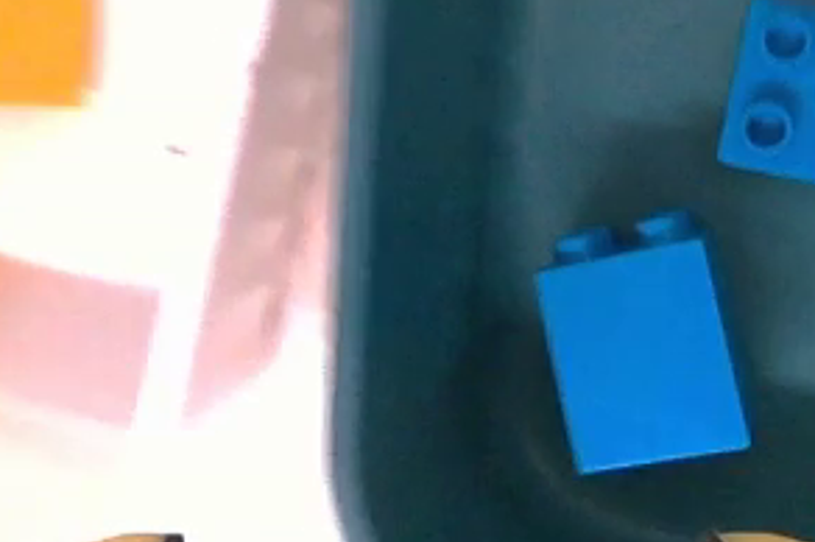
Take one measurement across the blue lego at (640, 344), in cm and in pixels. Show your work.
Physical span ≈ 3.2 cm
Edge pixels: (552, 364), (724, 326)
Span in the image = √((724 - 552)² + (364 - 326)²) = 176 px
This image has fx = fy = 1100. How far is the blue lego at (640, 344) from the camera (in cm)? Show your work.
Depth = focal length · physical span / span in the image = 1100 · 3.2 / 176 = 20.0 cm
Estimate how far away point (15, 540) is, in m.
0.230
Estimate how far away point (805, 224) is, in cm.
21.9
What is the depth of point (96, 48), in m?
0.263
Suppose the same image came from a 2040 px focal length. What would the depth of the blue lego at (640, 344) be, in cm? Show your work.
Depth = focal length · physical span / span in the image = 2040 · 3.2 / 176 = 37.1 cm
